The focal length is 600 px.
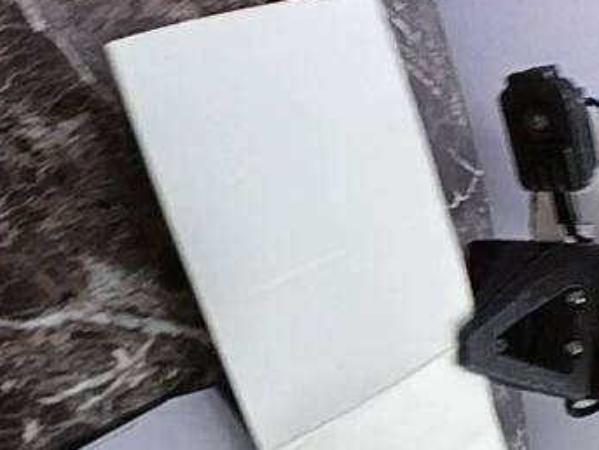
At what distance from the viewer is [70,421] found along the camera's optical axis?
0.152 metres

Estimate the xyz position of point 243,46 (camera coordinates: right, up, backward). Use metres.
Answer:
(-0.015, 0.050, -0.164)

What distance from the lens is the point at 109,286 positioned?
17.6cm

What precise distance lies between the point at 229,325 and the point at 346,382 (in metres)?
0.043

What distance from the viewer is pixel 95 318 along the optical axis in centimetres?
16.9

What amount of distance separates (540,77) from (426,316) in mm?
117

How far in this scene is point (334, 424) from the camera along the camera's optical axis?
182 millimetres

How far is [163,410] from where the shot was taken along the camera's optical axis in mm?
182

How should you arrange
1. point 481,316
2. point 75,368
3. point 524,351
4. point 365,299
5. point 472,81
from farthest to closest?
point 472,81 → point 524,351 → point 481,316 → point 365,299 → point 75,368

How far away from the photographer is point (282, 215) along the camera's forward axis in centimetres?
17.1

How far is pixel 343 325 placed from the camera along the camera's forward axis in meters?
0.181

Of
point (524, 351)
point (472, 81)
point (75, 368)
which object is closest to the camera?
point (75, 368)

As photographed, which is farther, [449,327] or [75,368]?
[449,327]

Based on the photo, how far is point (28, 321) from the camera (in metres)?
0.148

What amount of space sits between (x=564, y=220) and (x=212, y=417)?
177 mm

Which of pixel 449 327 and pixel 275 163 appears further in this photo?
pixel 449 327

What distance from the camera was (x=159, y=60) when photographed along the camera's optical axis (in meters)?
0.152

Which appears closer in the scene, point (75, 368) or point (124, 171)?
point (75, 368)

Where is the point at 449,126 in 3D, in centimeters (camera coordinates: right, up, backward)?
(14.4, 9.5, -55.9)

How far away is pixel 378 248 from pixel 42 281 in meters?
0.100

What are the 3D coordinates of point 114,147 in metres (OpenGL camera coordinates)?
(-0.060, 0.026, -0.189)

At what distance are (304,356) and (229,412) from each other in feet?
0.165

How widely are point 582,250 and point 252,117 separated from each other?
0.151 m
